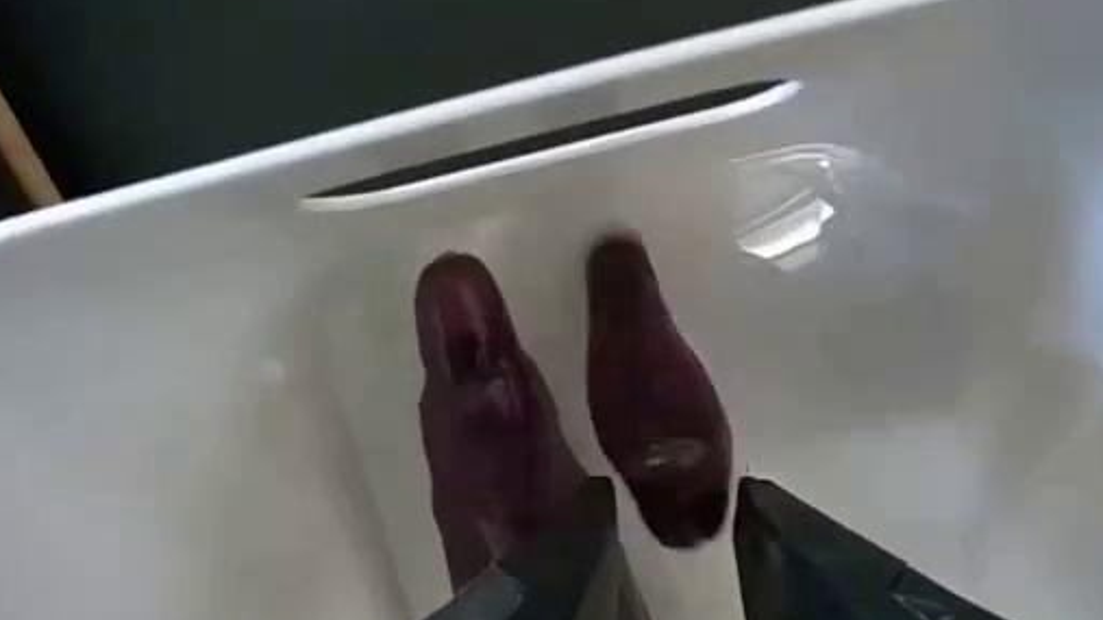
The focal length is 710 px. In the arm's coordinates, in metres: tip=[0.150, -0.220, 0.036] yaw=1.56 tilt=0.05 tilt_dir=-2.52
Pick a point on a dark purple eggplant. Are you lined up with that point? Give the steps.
Dark purple eggplant: pixel (653, 397)
Where the gripper would land: (676, 488)
Error right in the image ≈ -0.004 m
Error up in the image ≈ 0.013 m
Image right, in the arm's axes = (cos(yaw), sin(yaw)) = (cos(1.56), sin(1.56)) = (0.011, 1.000)
Image up, in the arm's axes = (-sin(yaw), cos(yaw)) = (-1.000, 0.011)
Move = error right × image right + error up × image up = -0.004 × (0.011, 1.000) + 0.013 × (-1.000, 0.011) = (-0.013, -0.004) m
New position = tip + move = (0.150, -0.220) + (-0.013, -0.004) = (0.137, -0.224) m
Length of the move = √((-0.013)² + (-0.004)²) = 0.014 m
Lined up (within 0.02 m)? 0.014 < 0.02, so yes
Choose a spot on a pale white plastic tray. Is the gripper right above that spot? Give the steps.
Pale white plastic tray: pixel (951, 225)
Where the gripper would land: (676, 488)
Error right in the image ≈ 0.060 m
Error up in the image ≈ 0.038 m
Image right, in the arm's axes = (cos(yaw), sin(yaw)) = (cos(1.56), sin(1.56)) = (0.011, 1.000)
Image up, in the arm's axes = (-sin(yaw), cos(yaw)) = (-1.000, 0.011)
Move = error right × image right + error up × image up = 0.060 × (0.011, 1.000) + 0.038 × (-1.000, 0.011) = (-0.037, 0.060) m
New position = tip + move = (0.150, -0.220) + (-0.037, 0.060) = (0.113, -0.160) m
Length of the move = √((-0.037)² + 0.060²) = 0.070 m
Lined up (within 0.02 m)? 0.070 ≥ 0.02, so no
